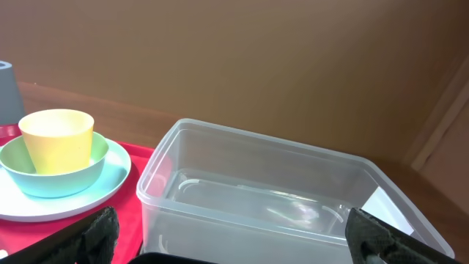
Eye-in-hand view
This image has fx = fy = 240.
Relative to the gripper, how far over to the left or right is the yellow cup near <56, 128>? Answer in centimeters. Answer: Left 23 centimetres
Relative to the gripper, how far over to the left or right is the light blue plate near <23, 207>? Answer in centimeters. Answer: Left 24 centimetres
Along the tool's pointing axis, how far past the tip is the yellow cup near <56, 128>? Answer in centimeters. Answer: 20 centimetres
What is the projected distance from the fingertips to the light blue plate near <23, 207> along the approach direction? Answer in centimeters. Answer: 14 centimetres
